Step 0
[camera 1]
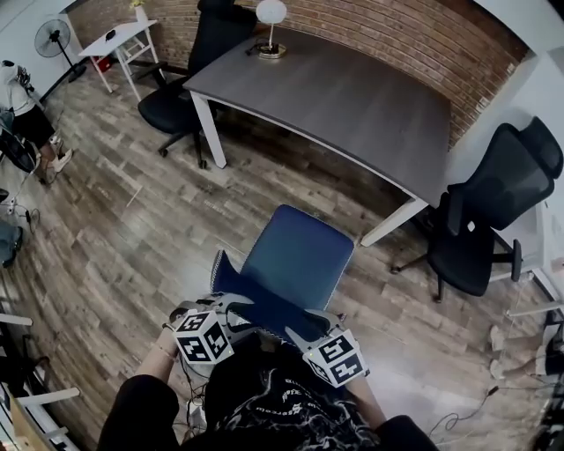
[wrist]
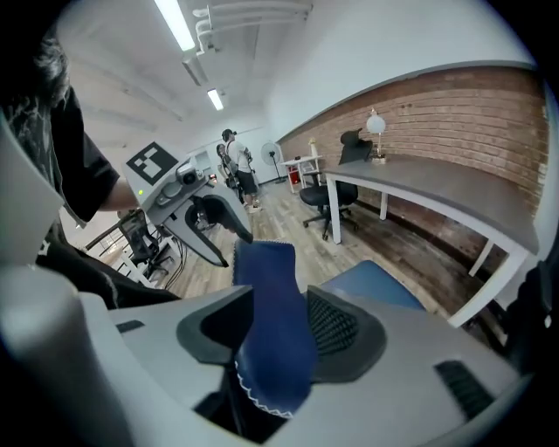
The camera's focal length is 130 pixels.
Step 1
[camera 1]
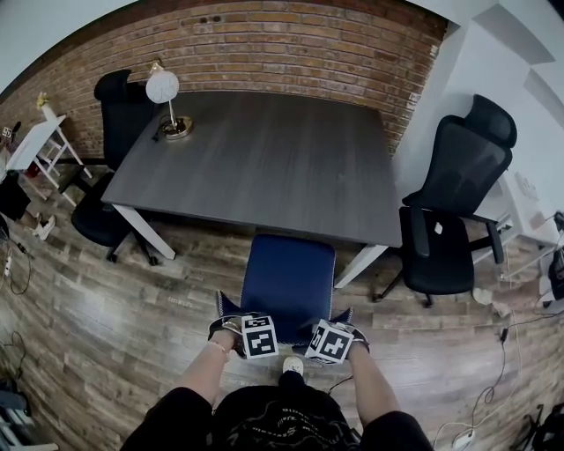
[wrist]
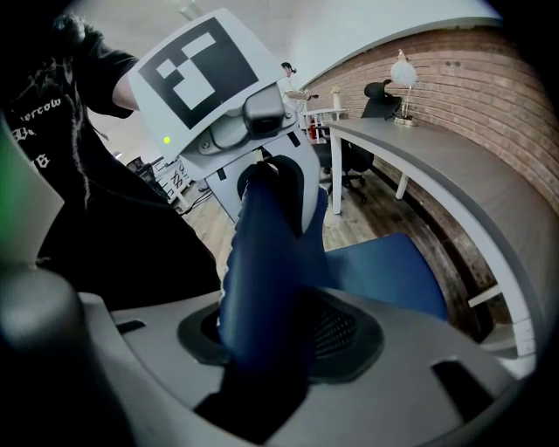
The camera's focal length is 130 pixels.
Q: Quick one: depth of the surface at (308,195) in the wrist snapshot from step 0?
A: 4.3 feet
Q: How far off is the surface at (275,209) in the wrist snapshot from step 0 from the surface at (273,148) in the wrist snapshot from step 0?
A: 8.3 feet
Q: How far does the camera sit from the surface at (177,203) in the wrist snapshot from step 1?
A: 7.1 feet
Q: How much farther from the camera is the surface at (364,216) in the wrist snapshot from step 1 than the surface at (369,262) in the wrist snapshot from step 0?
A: 1.5 feet
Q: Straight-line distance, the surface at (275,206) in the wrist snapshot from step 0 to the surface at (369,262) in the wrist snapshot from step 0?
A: 7.0 feet
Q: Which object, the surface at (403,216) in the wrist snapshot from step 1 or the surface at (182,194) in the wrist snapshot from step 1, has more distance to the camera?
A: the surface at (182,194) in the wrist snapshot from step 1
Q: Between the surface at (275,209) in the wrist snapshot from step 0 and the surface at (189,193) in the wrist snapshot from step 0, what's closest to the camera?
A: the surface at (189,193) in the wrist snapshot from step 0
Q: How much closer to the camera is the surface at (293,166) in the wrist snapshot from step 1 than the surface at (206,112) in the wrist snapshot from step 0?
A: 9.9 feet
